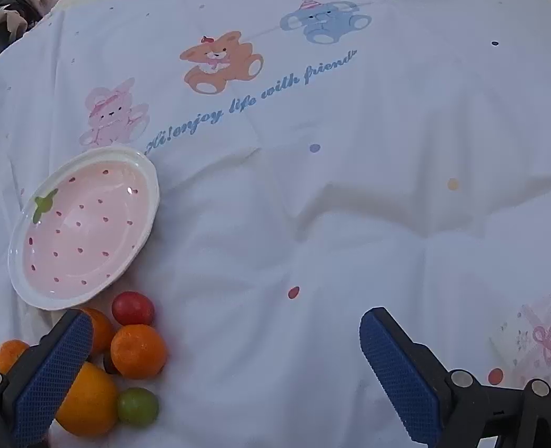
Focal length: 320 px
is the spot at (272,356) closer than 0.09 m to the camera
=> no
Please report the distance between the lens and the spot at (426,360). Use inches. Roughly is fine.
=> 3 in
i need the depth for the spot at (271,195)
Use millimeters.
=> 275 mm
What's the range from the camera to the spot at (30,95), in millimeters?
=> 448 mm
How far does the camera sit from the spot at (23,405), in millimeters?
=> 52 mm
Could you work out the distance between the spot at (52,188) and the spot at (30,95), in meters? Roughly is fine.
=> 0.30 m
